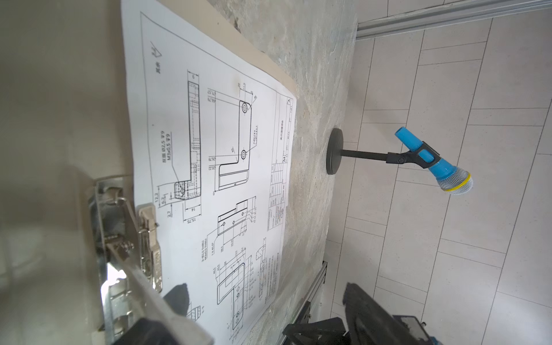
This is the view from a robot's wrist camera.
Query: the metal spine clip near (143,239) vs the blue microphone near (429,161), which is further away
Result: blue microphone
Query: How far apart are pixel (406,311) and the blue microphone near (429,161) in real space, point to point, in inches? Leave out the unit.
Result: 18.7
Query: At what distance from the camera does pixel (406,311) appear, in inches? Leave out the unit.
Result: 23.7
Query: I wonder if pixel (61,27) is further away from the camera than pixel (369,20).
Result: no
